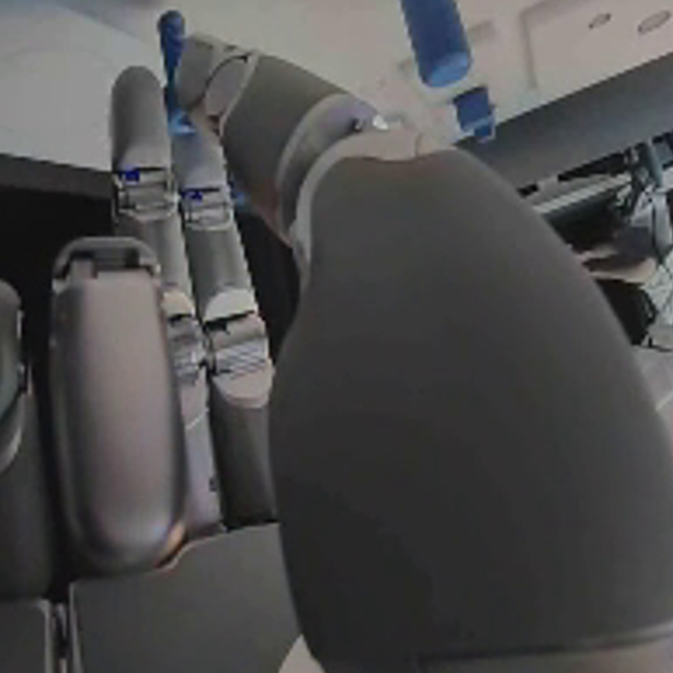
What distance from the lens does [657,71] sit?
33.1cm

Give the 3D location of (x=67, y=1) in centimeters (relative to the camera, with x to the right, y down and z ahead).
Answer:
(-8.3, -8.1, 11.4)

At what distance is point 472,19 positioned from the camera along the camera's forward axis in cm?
19.2

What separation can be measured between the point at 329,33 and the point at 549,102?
0.245 meters

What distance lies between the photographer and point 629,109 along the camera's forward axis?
16.98 inches

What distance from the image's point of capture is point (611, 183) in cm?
158.4

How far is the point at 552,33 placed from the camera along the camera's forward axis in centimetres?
20.8

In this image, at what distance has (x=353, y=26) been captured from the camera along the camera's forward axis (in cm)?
17.4

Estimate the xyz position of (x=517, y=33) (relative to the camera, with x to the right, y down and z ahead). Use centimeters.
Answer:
(9.6, -12.2, 21.0)

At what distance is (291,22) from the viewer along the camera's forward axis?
162 millimetres

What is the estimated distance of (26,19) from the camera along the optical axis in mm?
114

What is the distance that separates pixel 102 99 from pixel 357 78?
124mm

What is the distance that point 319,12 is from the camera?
0.523 ft

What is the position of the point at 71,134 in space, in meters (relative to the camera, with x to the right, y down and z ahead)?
(-0.129, -0.076, 0.195)

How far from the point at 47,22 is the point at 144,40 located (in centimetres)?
3.6
